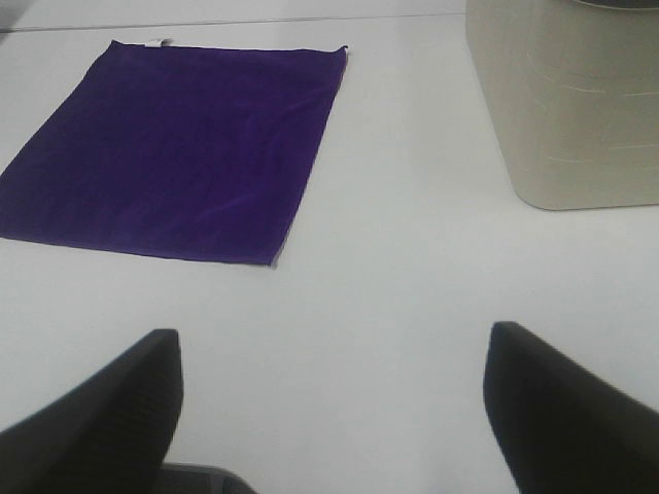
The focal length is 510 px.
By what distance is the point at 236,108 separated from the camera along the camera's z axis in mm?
568

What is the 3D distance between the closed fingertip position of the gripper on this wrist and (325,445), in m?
0.25

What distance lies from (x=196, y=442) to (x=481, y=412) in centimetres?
19.2

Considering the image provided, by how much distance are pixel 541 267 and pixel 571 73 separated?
0.500ft

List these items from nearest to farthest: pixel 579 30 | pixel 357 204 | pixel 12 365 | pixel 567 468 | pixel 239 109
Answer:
pixel 567 468, pixel 579 30, pixel 12 365, pixel 357 204, pixel 239 109

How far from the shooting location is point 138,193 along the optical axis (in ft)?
1.63

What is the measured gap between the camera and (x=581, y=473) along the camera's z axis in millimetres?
81

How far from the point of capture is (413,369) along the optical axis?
1.211ft

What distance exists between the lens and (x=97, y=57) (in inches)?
25.65

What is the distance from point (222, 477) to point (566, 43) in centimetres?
35.1

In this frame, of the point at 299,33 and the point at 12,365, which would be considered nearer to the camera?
the point at 12,365

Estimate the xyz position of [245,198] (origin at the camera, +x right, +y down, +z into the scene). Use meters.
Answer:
(-0.079, -0.029, 0.483)

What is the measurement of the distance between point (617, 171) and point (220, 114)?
1.265ft

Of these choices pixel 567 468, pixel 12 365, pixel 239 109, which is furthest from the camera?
pixel 239 109

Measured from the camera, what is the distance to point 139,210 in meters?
0.48

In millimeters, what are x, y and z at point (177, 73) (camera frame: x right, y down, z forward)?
(-181, -186, 618)

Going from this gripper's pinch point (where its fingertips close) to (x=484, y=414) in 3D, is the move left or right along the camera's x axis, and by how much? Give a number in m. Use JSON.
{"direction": "right", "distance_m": 0.103}

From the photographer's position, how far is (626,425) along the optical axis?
0.07 metres

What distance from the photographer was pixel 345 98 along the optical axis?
0.57 metres

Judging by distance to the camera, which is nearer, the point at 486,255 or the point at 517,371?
the point at 517,371

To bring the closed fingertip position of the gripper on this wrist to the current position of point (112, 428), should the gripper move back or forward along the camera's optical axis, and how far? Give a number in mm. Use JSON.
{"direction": "back", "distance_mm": 34}

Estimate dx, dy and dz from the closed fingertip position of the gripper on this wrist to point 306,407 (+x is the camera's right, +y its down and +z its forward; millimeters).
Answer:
(-16, 92, 237)

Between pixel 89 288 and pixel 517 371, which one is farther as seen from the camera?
pixel 89 288

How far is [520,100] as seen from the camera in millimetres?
416

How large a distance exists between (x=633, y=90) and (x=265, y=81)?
15.06 inches

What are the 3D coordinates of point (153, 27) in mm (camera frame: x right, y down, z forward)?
(-235, -271, 696)

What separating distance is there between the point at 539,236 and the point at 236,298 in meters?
0.26
